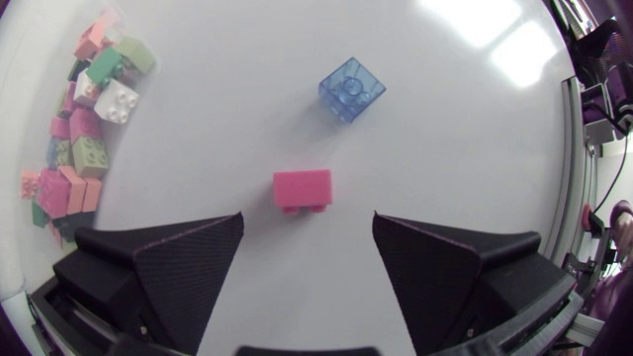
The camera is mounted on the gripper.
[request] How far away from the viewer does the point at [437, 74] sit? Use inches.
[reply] around 6.2 inches
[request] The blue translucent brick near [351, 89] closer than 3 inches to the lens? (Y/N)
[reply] N
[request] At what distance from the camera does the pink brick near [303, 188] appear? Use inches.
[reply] around 4.7 inches
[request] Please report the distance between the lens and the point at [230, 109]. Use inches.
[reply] around 6.1 inches
